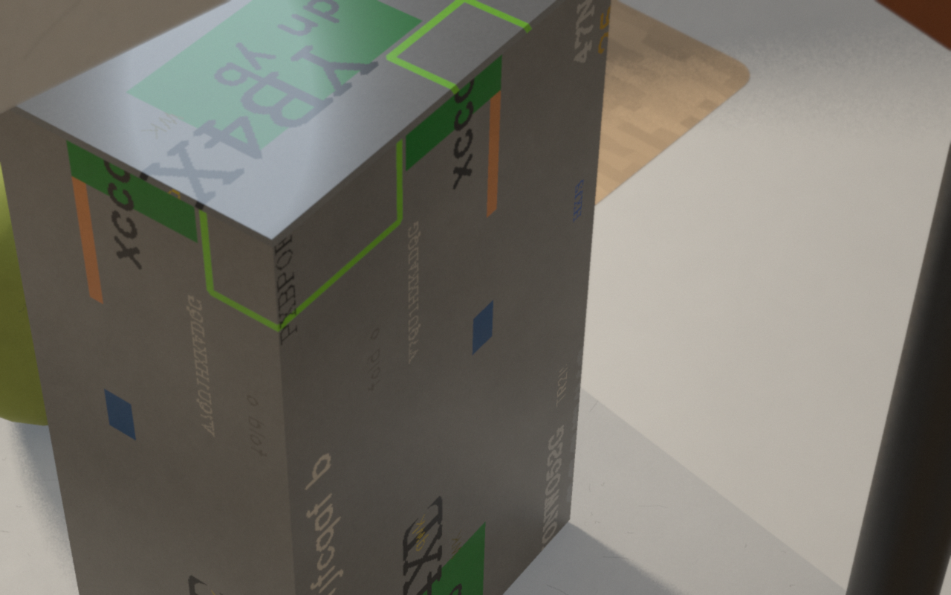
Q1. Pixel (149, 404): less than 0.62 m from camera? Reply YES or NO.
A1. YES

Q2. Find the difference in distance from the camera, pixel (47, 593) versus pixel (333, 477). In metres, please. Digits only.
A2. 0.099

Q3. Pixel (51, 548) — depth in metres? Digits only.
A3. 0.482

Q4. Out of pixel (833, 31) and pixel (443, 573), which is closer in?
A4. pixel (443, 573)

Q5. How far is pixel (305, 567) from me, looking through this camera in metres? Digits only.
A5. 0.380

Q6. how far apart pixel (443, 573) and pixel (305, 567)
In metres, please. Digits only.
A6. 0.064

